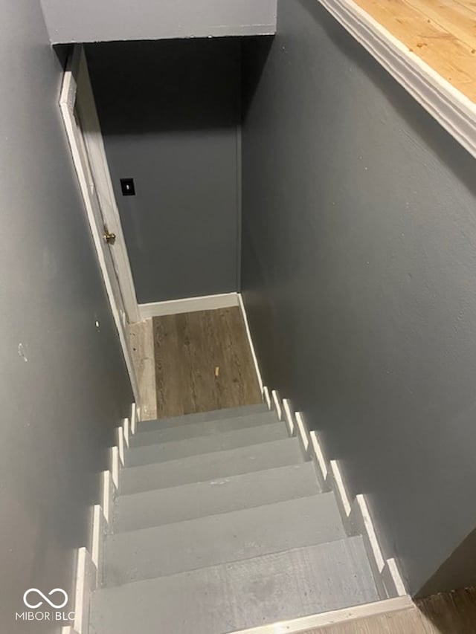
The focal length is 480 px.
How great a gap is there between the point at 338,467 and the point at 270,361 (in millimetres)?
1185

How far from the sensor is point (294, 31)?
5.09 feet

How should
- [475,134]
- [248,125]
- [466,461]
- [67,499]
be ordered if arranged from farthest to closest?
1. [248,125]
2. [67,499]
3. [466,461]
4. [475,134]

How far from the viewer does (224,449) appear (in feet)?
7.68

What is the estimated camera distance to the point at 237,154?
2.91m

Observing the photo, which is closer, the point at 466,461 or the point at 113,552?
the point at 466,461

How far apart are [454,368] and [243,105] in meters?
2.23

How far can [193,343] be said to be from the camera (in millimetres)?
3564

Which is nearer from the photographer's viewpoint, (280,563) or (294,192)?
(280,563)

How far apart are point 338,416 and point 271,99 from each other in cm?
129

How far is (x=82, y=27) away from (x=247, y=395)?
7.51 feet

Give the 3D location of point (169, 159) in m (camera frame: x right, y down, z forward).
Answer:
(-0.41, -0.94, 2.87)

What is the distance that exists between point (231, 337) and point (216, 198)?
1.04 meters

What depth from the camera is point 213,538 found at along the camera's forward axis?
1629 millimetres

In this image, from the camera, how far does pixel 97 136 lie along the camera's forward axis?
266cm

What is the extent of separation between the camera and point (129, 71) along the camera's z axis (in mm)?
2498

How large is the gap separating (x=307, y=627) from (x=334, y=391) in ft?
2.26

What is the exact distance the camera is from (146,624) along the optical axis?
133 cm

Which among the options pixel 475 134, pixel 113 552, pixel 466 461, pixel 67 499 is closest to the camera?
pixel 475 134

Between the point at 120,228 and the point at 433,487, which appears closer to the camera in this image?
the point at 433,487

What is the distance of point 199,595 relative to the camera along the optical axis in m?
1.39

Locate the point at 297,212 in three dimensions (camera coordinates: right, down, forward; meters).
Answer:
(0.22, -0.38, 1.78)

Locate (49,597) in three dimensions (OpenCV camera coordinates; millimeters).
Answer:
(-447, 667, 1147)
